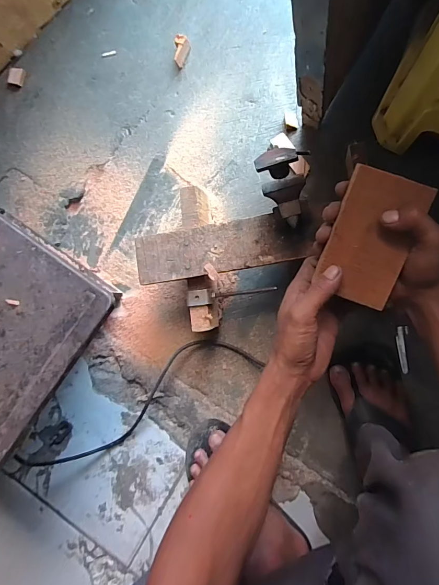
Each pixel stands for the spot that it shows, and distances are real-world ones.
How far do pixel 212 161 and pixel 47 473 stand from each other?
2.080 ft

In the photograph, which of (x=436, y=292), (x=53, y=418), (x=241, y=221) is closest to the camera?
(x=436, y=292)

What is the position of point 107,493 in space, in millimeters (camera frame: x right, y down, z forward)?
(-182, 335, 704)

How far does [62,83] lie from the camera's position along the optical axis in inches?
29.01

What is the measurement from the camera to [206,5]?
0.666 m

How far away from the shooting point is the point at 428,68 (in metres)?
0.381

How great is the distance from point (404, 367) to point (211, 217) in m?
0.435

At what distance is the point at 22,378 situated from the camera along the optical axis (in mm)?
480

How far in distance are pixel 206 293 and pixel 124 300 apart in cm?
19.7

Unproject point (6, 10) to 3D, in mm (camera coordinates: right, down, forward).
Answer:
(-422, -569, 695)

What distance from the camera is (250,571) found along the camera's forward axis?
0.503 meters

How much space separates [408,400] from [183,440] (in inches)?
15.55

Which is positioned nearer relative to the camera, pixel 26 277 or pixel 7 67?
pixel 26 277

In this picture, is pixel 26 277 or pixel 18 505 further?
pixel 18 505

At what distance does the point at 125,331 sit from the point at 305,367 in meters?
0.436

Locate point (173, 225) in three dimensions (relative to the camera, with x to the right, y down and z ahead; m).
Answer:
(-0.084, -0.136, 0.687)

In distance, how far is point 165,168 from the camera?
690 mm

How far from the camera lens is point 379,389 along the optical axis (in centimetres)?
57.0

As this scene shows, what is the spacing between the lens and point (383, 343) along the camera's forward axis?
580mm

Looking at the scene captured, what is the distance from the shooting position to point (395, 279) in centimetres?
33.6

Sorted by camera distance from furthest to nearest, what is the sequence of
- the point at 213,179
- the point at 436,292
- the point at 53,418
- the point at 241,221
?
the point at 53,418
the point at 213,179
the point at 241,221
the point at 436,292

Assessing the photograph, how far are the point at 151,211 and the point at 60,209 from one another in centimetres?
19.3

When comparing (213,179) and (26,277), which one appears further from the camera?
(213,179)
